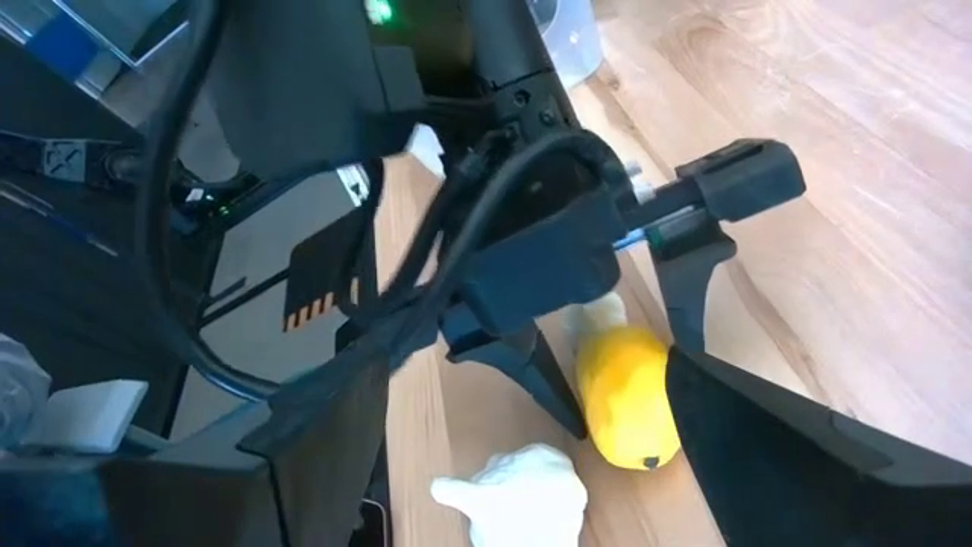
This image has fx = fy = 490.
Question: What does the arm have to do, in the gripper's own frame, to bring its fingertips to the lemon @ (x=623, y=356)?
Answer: 47 millimetres to the right; 50 millimetres down; 90 millimetres forward.

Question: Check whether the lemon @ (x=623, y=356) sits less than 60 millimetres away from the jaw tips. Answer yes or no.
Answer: No.

